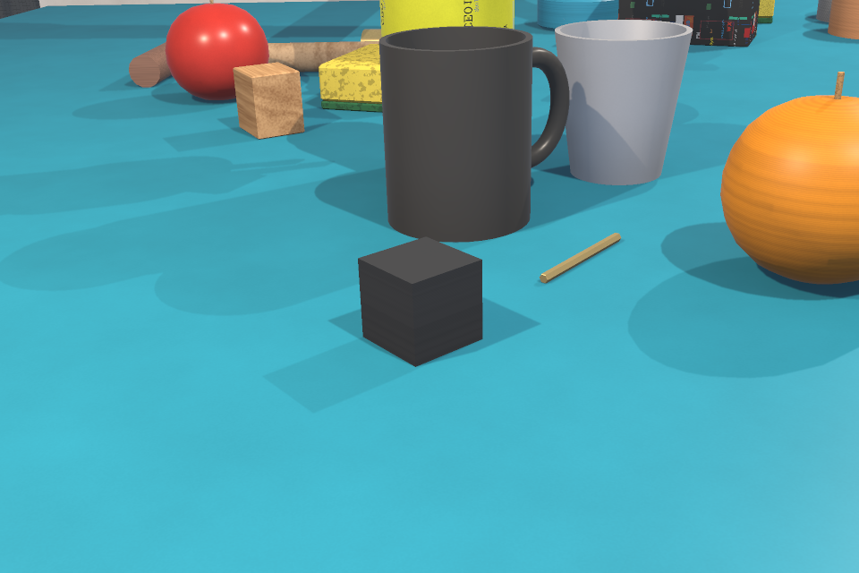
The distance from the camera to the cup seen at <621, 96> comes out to 48.2 centimeters.
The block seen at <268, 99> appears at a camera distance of 61.3 centimeters.
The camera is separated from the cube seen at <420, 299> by 32.0 centimeters.
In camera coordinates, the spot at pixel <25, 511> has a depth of 25.9 centimeters.
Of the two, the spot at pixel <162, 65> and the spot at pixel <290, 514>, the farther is the spot at pixel <162, 65>.
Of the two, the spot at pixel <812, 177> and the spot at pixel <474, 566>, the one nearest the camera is the spot at pixel <474, 566>.
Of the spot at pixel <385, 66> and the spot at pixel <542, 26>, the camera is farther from the spot at pixel <542, 26>.
